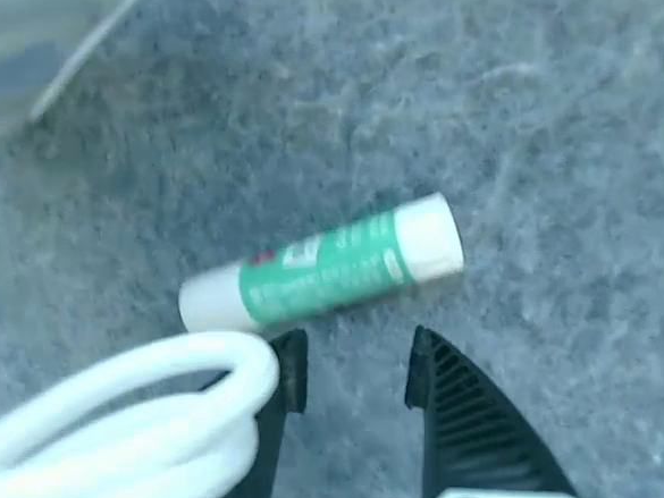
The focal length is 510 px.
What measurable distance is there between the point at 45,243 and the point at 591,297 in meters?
0.180

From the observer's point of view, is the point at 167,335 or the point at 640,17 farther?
the point at 167,335

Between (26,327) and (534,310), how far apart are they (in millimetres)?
178

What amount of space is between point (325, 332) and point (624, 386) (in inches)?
3.24

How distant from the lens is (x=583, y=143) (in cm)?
12.8

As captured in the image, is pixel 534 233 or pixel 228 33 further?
pixel 228 33

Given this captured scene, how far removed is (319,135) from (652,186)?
8.9 cm

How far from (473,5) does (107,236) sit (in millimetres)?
137

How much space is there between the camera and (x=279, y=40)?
153 millimetres

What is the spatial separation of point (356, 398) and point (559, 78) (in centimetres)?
10.5

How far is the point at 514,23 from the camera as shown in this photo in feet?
0.430

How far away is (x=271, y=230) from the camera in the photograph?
15.9 centimetres

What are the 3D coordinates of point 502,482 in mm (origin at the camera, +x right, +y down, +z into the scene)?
(27, 37, 80)

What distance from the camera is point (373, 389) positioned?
153mm

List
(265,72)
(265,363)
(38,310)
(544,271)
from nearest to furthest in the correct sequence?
(265,363) < (544,271) < (265,72) < (38,310)

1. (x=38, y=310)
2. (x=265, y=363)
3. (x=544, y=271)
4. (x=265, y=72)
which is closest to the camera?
(x=265, y=363)

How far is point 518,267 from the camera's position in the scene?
0.136 meters

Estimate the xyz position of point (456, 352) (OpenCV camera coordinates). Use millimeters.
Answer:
(29, 24, 116)

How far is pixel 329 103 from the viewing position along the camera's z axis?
149 mm

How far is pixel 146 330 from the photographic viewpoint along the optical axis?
178 millimetres

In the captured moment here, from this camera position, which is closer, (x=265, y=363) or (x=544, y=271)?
(x=265, y=363)

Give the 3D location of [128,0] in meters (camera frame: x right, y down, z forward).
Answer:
(-0.065, -0.080, 0.167)

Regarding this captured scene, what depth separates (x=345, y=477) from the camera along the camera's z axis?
0.519 feet
